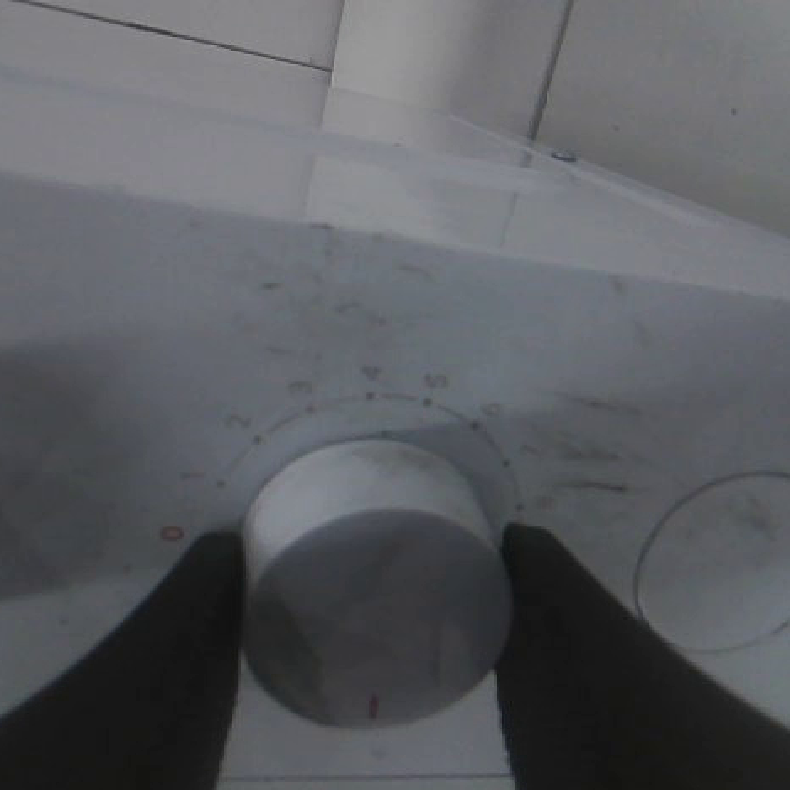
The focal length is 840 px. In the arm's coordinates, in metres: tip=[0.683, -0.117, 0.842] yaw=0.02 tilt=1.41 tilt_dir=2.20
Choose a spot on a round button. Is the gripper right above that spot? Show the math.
Round button: pixel (747, 565)
Spot straight below the gripper: (366, 590)
Gap right in the picture ≈ 0.002 m
Gap up in the picture ≈ 0.010 m
Picture right, in the arm's axes = (cos(yaw), sin(yaw)) = (cos(0.02), sin(0.02)) = (1.000, 0.020)
Picture up, in the arm's axes = (-sin(yaw), cos(yaw)) = (-0.020, 1.000)
Move = gap right * picture right + gap up * picture up = 0.002 * (1.000, 0.020) + 0.010 * (-0.020, 1.000) = (0.002, 0.010) m
Goal = tip + move = (0.683, -0.117) + (0.002, 0.010) = (0.685, -0.107) m
Distance to move = sqrt(0.002^2 + 0.010^2) = 0.010 m
Lined up (within 0.02 m)? 0.010 < 0.02, so yes
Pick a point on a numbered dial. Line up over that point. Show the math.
Numbered dial: pixel (374, 507)
Spot straight below the gripper: (366, 590)
Gap right in the picture ≈ 0.021 m
Gap up in the picture ≈ 0.003 m
Picture right, in the arm's axes = (cos(yaw), sin(yaw)) = (cos(0.02), sin(0.02)) = (1.000, 0.020)
Picture up, in the arm's axes = (-sin(yaw), cos(yaw)) = (-0.020, 1.000)
Move = gap right * picture right + gap up * picture up = 0.021 * (1.000, 0.020) + 0.003 * (-0.020, 1.000) = (0.021, 0.003) m
Goal = tip + move = (0.683, -0.117) + (0.021, 0.003) = (0.704, -0.114) m
Distance to move = sqrt(0.021^2 + 0.003^2) = 0.021 m
Lined up before moving (within 0.02 m)? 0.021 >= 0.02, so no
